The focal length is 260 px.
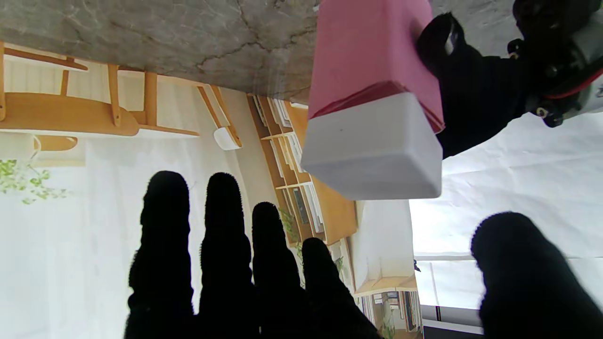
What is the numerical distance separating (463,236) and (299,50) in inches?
66.76

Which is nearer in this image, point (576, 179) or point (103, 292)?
point (103, 292)

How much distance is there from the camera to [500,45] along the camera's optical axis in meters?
0.471

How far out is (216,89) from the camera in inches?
20.58

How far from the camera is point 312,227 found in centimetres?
52.6

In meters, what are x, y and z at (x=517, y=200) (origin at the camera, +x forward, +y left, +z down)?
(1.492, -1.303, 0.172)

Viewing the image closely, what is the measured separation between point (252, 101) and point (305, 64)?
0.157 m

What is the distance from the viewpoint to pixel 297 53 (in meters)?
0.433

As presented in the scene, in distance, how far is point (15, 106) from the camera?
304 millimetres

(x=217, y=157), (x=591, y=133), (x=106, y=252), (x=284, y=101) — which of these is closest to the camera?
(x=106, y=252)

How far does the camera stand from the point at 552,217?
1.410 metres

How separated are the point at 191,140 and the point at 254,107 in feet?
0.596

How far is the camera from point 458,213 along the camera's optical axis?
163.2 cm

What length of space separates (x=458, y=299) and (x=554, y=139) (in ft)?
3.569

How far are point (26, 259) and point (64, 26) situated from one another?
0.272 m

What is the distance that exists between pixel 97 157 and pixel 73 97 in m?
0.095

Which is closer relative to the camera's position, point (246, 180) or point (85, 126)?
point (85, 126)

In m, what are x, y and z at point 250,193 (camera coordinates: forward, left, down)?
(0.466, 0.080, 0.040)

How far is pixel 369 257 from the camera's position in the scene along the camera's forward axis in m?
0.708

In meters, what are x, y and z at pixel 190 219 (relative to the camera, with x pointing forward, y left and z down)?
(0.381, 0.155, 0.071)

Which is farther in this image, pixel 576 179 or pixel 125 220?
pixel 576 179

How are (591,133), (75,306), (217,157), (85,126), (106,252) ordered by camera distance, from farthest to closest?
1. (591,133)
2. (217,157)
3. (85,126)
4. (106,252)
5. (75,306)

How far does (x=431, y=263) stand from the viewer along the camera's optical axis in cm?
167.9
